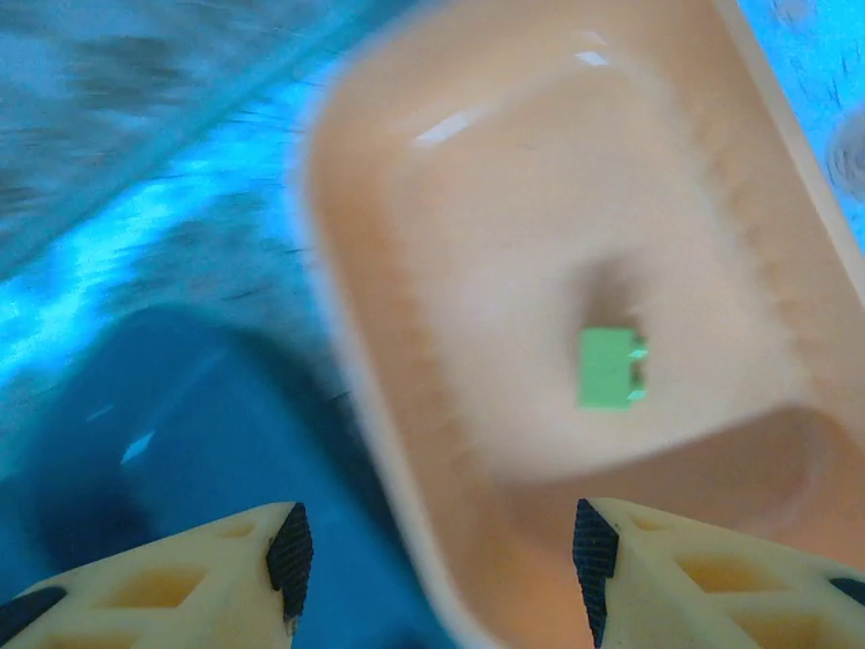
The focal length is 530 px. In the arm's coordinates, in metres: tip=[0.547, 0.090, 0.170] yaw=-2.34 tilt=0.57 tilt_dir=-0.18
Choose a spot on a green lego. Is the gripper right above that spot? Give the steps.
Green lego: at (611, 384)
Going straight down, the gripper lands at: (552, 409)
Gap right in the image ≈ 0.026 m
Gap up in the image ≈ 0.014 m
Image right, in the arm's axes = (cos(yaw), sin(yaw)) = (cos(-2.34), sin(-2.34)) = (-0.696, -0.718)
Image up, in the arm's axes = (-sin(yaw), cos(yaw)) = (0.718, -0.696)
Move = gap right × image right + gap up × image up = 0.026 × (-0.696, -0.718) + 0.014 × (0.718, -0.696) = (-0.008, -0.028) m
New position = tip + move = (0.547, 0.090) + (-0.008, -0.028) = (0.539, 0.062) m
Length of the move = √((-0.008)² + (-0.028)²) = 0.029 m
Lined up (within 0.02 m)? 0.029 ≥ 0.02, so no
